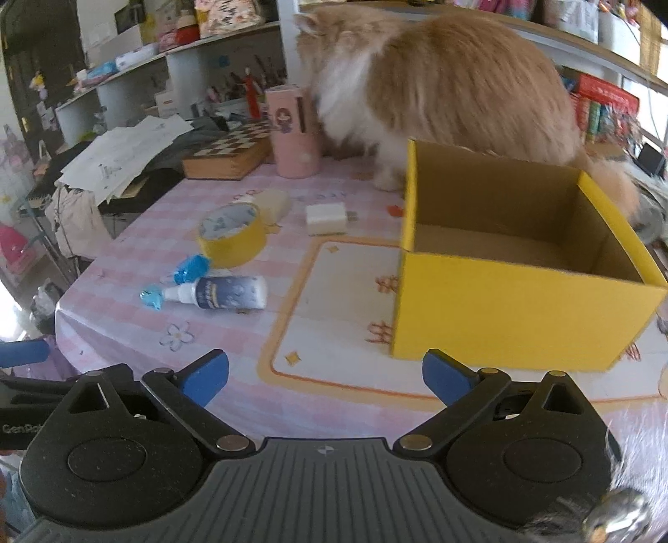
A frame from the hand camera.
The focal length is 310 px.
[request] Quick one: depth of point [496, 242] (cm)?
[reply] 36.1 centimeters
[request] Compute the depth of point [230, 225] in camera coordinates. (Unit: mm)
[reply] 421 millimeters
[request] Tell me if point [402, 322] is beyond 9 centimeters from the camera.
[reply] yep
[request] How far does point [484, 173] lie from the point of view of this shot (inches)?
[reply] 12.8 inches
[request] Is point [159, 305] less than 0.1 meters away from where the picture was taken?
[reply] nope
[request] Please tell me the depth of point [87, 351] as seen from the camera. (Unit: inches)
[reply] 16.7 inches
